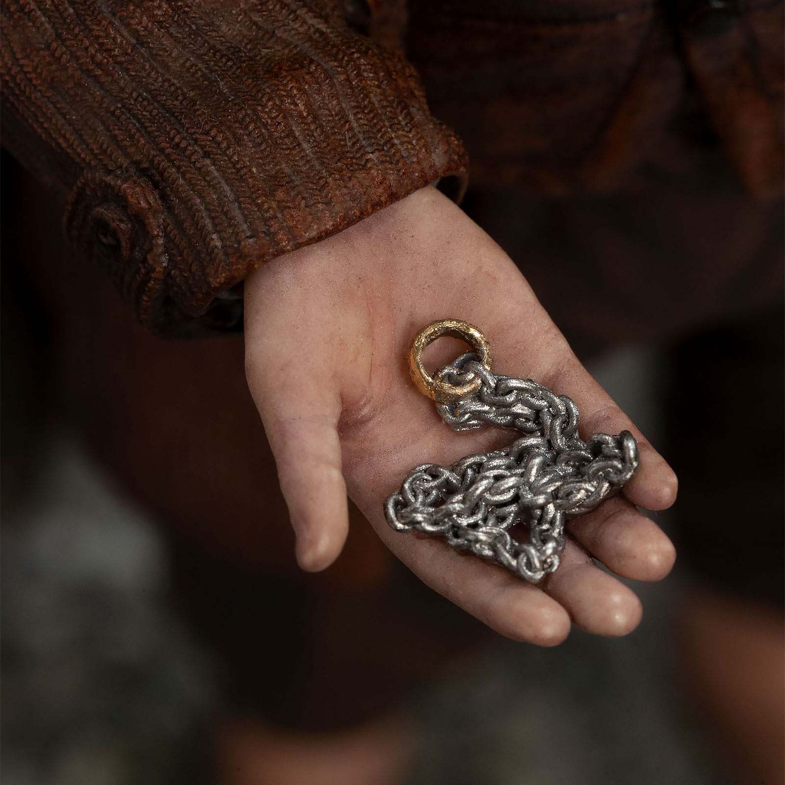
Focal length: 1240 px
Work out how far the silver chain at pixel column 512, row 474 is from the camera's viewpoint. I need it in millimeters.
86 mm.
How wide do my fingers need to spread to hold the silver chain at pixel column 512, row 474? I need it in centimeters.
1.8 cm.
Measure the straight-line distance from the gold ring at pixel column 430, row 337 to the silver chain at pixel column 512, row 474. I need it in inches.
0.5 in.
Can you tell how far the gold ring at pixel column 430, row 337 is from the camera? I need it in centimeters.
9.0 cm.
